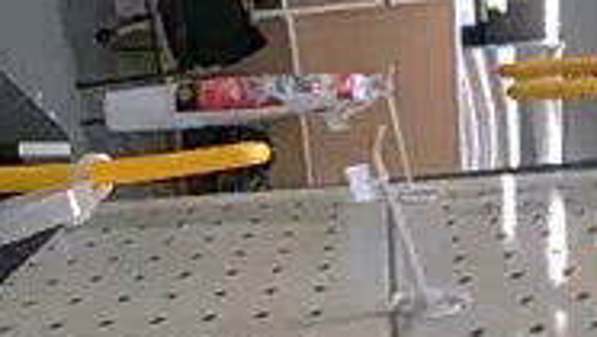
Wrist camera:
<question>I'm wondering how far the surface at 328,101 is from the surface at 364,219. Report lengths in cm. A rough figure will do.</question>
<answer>Around 9 centimeters.</answer>
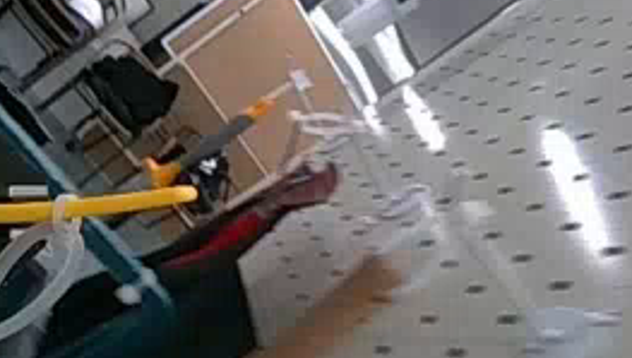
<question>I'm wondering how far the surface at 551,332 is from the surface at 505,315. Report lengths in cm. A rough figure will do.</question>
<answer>Around 3 centimeters.</answer>
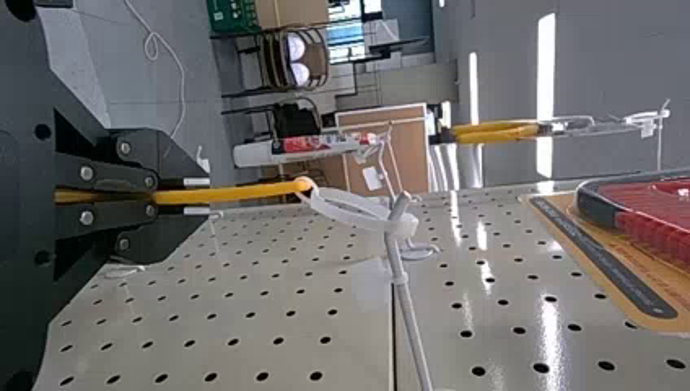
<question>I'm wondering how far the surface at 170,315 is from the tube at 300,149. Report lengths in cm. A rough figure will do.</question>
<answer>Around 26 centimeters.</answer>
